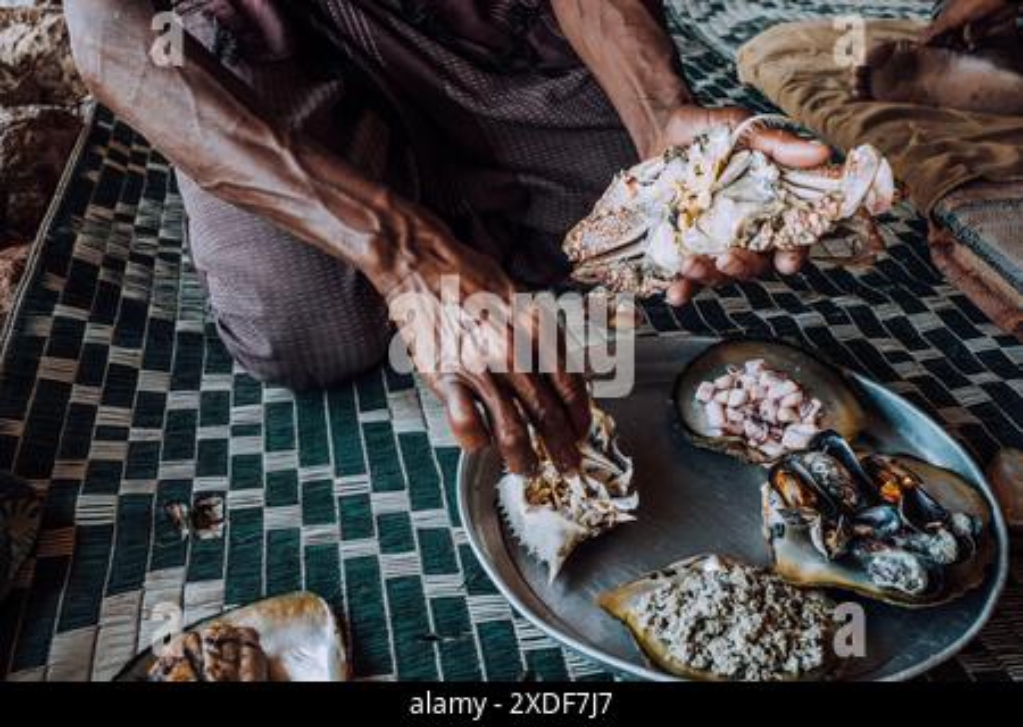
Physically, the metal tray at pixel (712, 523) is about 39.2 centimeters in length.
Lengthwise, the opened shell at pixel (280, 639) comes in at around 15.8 centimeters.
In camera coordinates, the opened shell at pixel (280, 639) has a depth of 99.8 centimeters.
